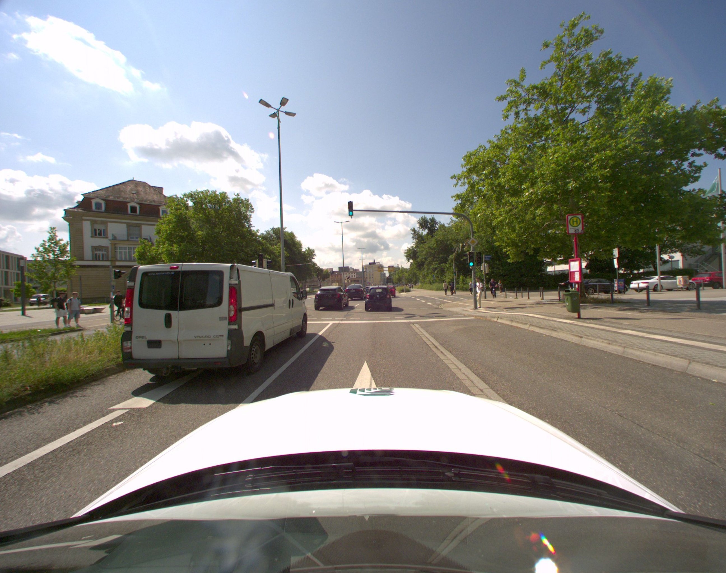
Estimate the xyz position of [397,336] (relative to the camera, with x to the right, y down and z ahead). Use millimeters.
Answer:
(877, 1537, 8199)

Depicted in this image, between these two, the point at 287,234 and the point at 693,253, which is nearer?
the point at 693,253

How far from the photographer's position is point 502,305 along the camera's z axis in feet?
51.3

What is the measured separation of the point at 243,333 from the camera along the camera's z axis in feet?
14.4

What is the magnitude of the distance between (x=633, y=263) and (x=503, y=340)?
46.1 m

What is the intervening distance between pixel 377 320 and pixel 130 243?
172ft

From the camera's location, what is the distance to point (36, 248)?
102 ft

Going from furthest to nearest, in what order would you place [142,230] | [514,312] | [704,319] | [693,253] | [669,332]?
[142,230] → [693,253] → [514,312] → [704,319] → [669,332]

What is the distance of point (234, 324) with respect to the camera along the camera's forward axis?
4.15 meters

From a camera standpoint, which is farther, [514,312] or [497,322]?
[514,312]

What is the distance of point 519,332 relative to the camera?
7742 millimetres

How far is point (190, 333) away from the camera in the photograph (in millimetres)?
3906

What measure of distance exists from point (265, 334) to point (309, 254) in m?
75.0

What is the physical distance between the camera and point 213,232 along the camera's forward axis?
40.2 m

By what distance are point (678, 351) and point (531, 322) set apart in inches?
151

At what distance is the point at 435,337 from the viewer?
7.87m

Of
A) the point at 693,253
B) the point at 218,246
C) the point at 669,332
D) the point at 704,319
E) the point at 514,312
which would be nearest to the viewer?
the point at 669,332

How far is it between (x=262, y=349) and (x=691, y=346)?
764 centimetres

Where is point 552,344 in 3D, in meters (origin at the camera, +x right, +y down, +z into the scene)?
(4.14, 1.32, 6.08)

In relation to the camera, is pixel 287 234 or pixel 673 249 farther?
pixel 287 234

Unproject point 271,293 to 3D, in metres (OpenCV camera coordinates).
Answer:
(-2.02, 0.17, 5.68)

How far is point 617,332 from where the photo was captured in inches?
240

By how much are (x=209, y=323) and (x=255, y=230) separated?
50686 millimetres
